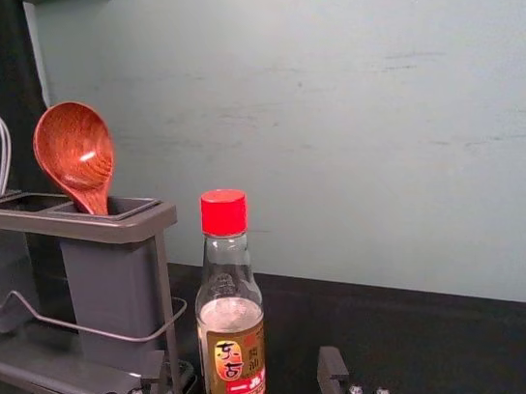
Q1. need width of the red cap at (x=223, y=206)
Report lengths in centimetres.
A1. 2.7 cm

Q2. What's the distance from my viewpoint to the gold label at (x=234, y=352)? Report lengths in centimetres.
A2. 25.1 cm

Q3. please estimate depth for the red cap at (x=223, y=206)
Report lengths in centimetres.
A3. 22.8 cm

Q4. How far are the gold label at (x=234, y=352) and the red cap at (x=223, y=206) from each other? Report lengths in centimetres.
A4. 9.9 cm

